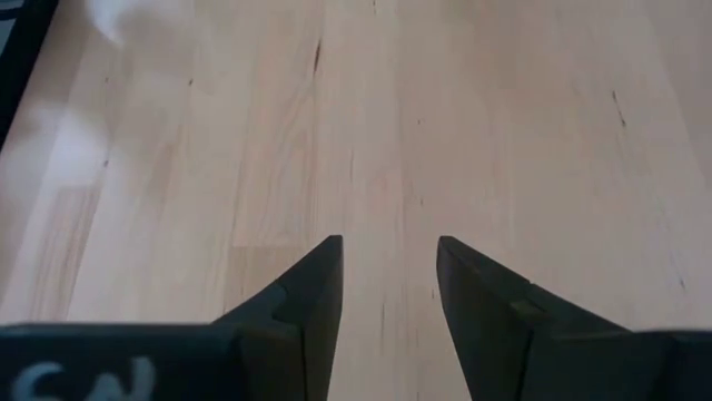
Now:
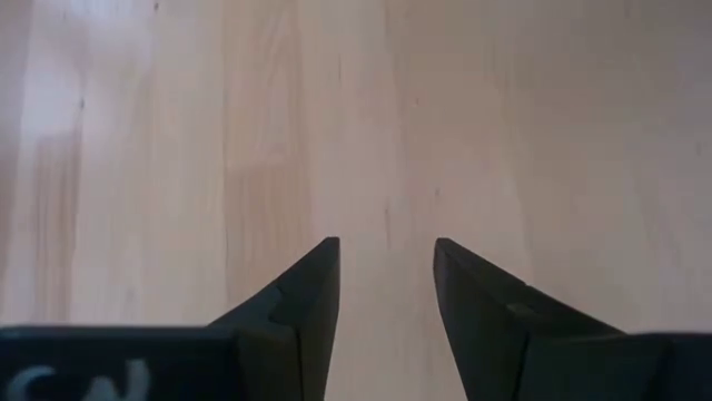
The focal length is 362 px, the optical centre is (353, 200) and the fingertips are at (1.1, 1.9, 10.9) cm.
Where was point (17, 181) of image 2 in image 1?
[28, 227]
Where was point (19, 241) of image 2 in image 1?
[18, 277]
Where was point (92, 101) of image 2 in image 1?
[116, 161]
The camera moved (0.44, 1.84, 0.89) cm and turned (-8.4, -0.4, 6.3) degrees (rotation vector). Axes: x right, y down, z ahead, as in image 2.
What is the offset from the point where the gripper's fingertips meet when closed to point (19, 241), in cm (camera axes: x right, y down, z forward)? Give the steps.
Same point in image 1: (18, 277)
Lens distortion: small
Corrected for the turn = (18, 277) rotated by (8.4, 0.4, -6.3) degrees = (39, 257)
Shift in x = 39 − 19 = 20 px
Pixels from centre = 39 − 353 = -314 px
Depth = (focal length × move right − pixels from centre × move ahead) / shift = (362 × 0.44 − (-314) × 0.89) / 20 = (159.28 − (-279.46)) / 20 = 438.74 / 20 = 21.9 cm
Right of the camera ≈ -20.5 cm
Down from the camera ≈ 2.5 cm
From the fingertips = (right, down, depth) − fingertips = (-20.5, 2.5, 21.9) − (1.1, 1.9, 10.9) = (-21.6, 0.6, 11.0) cm
If I closed now, would that point be between the fingertips? no
